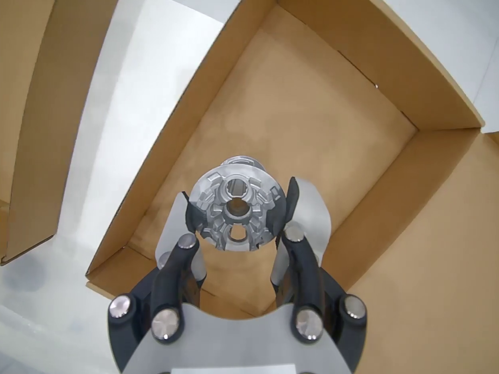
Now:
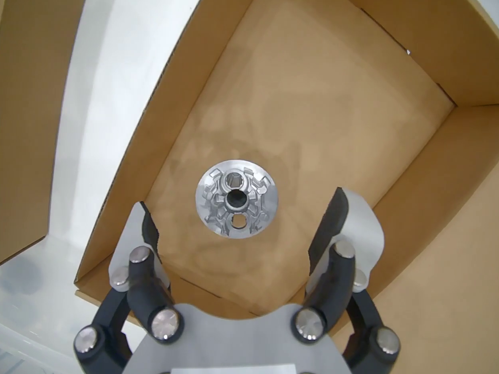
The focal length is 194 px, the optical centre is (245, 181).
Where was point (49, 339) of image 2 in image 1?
[46, 337]
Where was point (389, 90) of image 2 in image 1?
[361, 116]
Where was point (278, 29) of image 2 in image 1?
[270, 65]
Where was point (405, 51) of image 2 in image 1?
[374, 85]
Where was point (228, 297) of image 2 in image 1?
[221, 295]
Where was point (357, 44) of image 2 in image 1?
[334, 79]
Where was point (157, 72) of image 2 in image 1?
[168, 95]
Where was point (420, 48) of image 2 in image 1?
[386, 83]
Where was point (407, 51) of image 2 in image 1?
[375, 85]
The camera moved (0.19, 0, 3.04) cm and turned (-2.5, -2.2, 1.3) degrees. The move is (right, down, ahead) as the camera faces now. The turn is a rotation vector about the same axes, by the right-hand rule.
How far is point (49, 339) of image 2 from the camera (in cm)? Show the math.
In image 1: (46, 337)
Lens distortion: too large to triangulate
Depth ≈ 26.3 cm
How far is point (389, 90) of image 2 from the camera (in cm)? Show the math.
In image 1: (361, 116)
Lens distortion: too large to triangulate
Depth ≈ 16.2 cm
